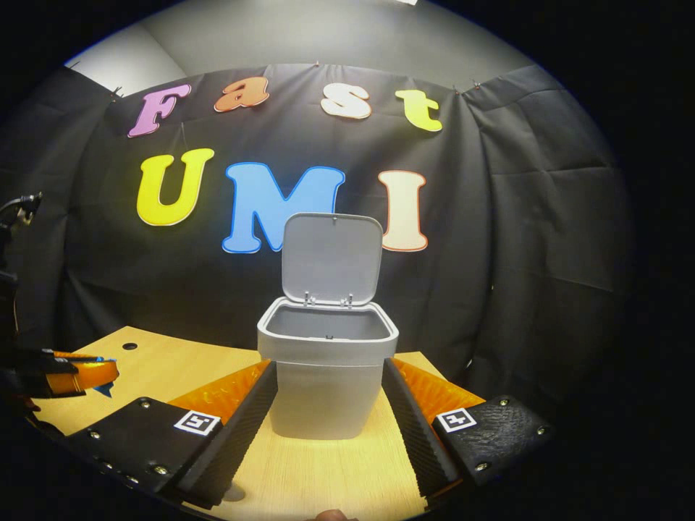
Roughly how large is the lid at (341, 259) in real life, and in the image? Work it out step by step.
Real size ~ 19.3 cm
Edges: (282, 254), (379, 263)
Size in the image = sqrt((379 - 282)**2 + (263 - 254)**2) = 97 px
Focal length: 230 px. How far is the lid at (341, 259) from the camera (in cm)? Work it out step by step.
Depth = focal length * real size / size in the image = 230 * 19.3 / 97 = 45.8 cm
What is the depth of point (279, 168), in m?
0.62
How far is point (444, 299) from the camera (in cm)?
72.7
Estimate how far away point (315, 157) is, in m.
0.63
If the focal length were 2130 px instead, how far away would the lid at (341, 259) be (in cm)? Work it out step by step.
Depth = focal length * real size / size in the image = 2130 * 19.3 / 97 = 423.8 cm
